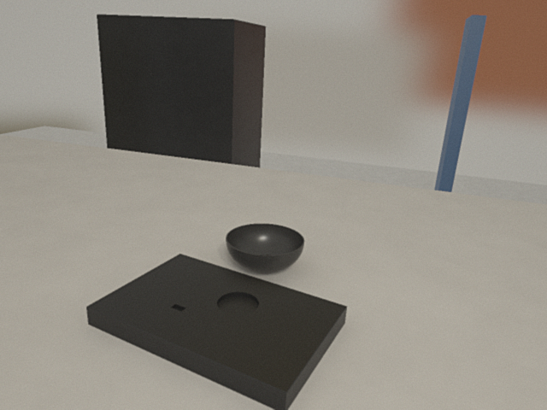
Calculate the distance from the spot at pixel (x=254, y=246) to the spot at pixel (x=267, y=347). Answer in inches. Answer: 7.3 in
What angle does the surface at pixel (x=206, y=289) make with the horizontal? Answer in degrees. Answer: 0 deg
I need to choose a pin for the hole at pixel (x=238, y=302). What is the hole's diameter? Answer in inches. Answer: 1.4 in
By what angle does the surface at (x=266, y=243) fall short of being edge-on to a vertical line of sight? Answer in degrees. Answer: 41 deg
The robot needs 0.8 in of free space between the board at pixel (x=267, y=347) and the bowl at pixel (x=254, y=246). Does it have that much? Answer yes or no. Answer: no
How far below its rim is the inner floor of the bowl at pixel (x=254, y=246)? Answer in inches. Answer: 1.2 in
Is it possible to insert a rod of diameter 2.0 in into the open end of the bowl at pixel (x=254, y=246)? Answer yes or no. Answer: yes
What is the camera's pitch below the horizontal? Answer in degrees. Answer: 20 deg
